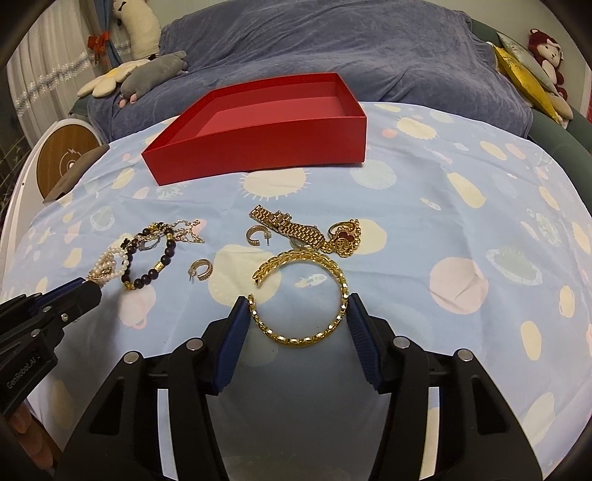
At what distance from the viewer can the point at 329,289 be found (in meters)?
0.138

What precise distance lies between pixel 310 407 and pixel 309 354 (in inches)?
1.20

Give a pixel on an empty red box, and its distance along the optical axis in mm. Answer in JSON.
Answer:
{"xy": [258, 147], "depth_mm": 198}

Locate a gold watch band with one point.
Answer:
[285,224]

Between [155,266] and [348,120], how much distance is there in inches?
7.74

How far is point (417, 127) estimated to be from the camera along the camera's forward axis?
0.268 metres

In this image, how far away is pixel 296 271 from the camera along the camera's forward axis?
148 millimetres

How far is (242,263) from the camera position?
6.08 inches

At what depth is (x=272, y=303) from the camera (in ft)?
0.443

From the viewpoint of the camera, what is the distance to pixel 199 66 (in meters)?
0.951

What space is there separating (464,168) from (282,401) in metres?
0.285

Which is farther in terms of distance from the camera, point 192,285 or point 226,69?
point 226,69

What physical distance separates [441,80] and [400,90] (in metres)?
0.195

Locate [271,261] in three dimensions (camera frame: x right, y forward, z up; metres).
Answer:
(-0.016, 0.152, -0.015)

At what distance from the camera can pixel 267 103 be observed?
359mm

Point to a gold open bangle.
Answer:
[299, 296]

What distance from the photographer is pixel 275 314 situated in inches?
5.12

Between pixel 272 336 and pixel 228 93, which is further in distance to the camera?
pixel 228 93

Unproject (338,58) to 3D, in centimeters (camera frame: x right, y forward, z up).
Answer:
(16.5, 66.9, 70.7)

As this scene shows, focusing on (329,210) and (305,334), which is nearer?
(305,334)
